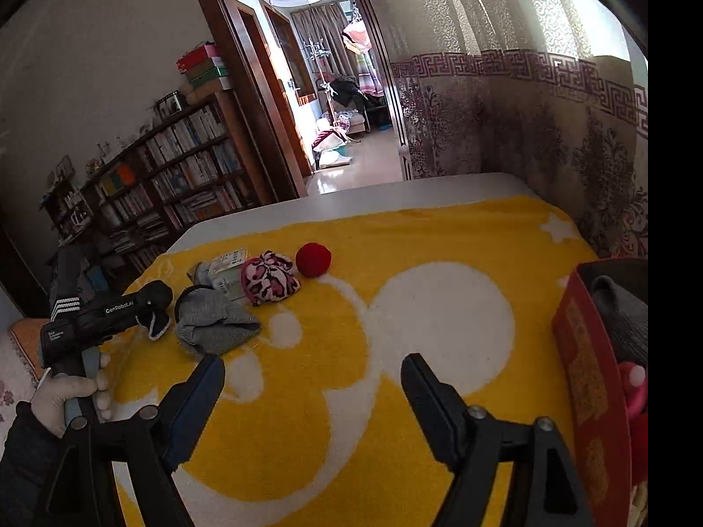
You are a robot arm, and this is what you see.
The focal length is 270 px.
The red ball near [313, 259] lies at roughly 30 centimetres from the camera.
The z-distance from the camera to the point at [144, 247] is 192 centimetres.
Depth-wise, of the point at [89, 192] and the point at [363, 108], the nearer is the point at [89, 192].
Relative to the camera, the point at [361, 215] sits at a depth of 41 centimetres.
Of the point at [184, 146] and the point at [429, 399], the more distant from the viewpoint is the point at [184, 146].
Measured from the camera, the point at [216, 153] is 145 centimetres away.
